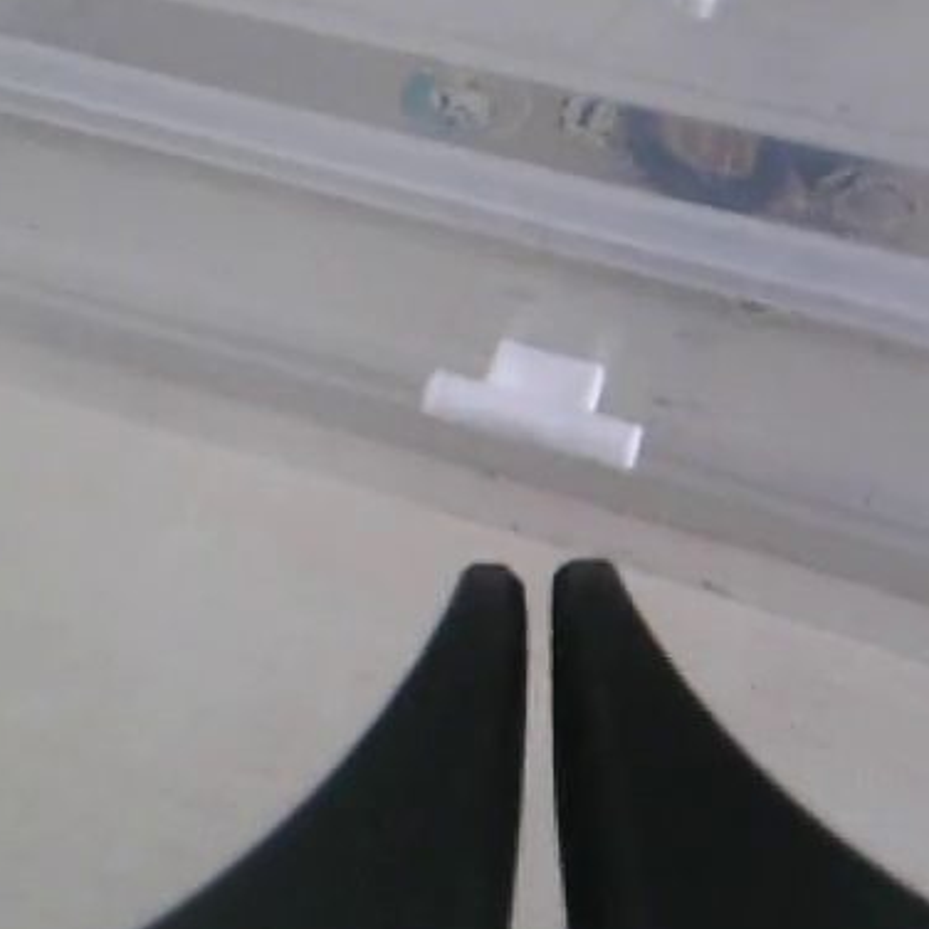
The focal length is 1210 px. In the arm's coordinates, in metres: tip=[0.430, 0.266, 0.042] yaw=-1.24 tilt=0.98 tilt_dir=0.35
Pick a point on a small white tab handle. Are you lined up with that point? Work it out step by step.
Small white tab handle: at (539, 396)
Spot straight below the gripper: (544, 804)
Offset right in the image ≈ -0.001 m
Offset up in the image ≈ 0.043 m
Image right, in the arm's axes = (cos(yaw), sin(yaw)) = (cos(-1.24), sin(-1.24)) = (0.325, -0.946)
Image up, in the arm's axes = (-sin(yaw), cos(yaw)) = (0.946, 0.325)
Move = offset right × image right + offset up × image up = -0.001 × (0.325, -0.946) + 0.043 × (0.946, 0.325) = (0.040, 0.015) m
New position = tip + move = (0.430, 0.266) + (0.040, 0.015) = (0.470, 0.281) m
Distance to move = √(0.040² + 0.015²) = 0.043 m
Lined up (within 0.02 m)? 0.043 ≥ 0.02, so no
